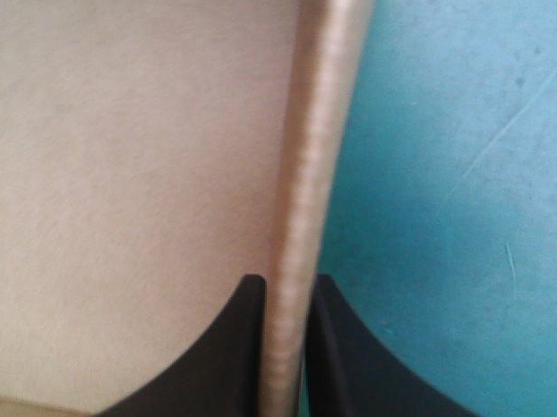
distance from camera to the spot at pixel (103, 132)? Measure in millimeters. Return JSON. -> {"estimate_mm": 168}
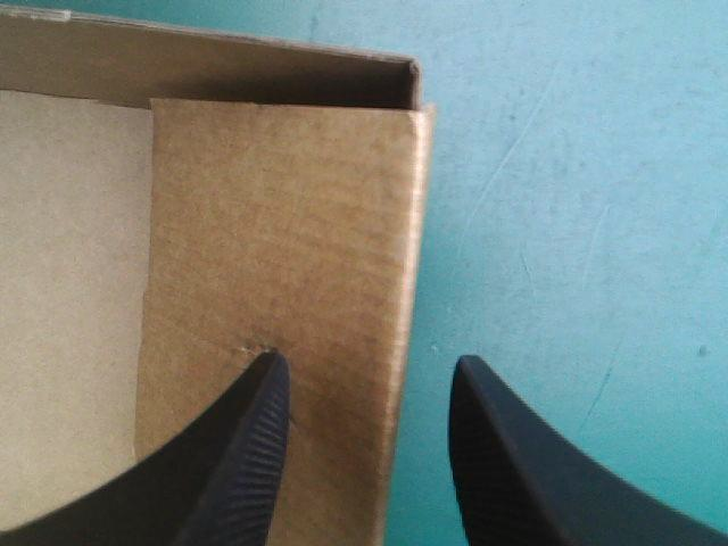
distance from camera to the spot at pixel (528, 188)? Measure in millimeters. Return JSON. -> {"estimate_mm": 213}
